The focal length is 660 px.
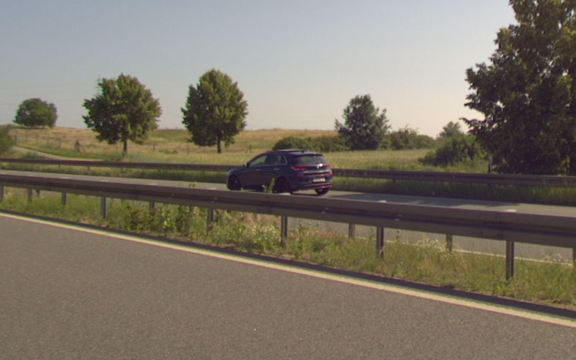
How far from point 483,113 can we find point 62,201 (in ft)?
43.0

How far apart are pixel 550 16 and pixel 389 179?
759 centimetres

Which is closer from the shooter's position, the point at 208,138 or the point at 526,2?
the point at 526,2

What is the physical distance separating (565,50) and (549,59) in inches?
44.0

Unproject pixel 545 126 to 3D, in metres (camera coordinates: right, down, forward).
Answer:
(8.41, -1.67, 20.67)

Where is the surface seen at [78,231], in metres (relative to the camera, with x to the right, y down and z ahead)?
(-3.61, 0.84, 12.69)

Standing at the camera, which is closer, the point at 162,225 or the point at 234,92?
the point at 162,225

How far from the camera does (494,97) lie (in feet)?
70.8

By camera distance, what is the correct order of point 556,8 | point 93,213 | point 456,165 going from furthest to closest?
point 456,165 → point 556,8 → point 93,213

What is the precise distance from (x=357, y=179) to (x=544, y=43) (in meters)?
7.43

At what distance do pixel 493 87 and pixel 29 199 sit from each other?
1416 cm

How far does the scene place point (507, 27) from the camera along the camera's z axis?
70.3ft

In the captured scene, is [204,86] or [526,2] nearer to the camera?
[526,2]

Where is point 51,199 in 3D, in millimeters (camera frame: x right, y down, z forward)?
(-5546, 423, 17396)

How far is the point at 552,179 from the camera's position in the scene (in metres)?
21.1

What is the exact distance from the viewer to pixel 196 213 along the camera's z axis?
12227 mm

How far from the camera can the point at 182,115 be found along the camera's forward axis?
7193cm

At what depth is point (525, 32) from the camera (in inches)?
777

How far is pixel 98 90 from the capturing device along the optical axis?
63449mm

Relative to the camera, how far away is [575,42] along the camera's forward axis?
62.5ft

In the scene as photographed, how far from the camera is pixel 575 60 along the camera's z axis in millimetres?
21394

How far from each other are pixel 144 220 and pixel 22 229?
2100 millimetres

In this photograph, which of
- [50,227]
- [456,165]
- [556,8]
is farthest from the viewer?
[456,165]
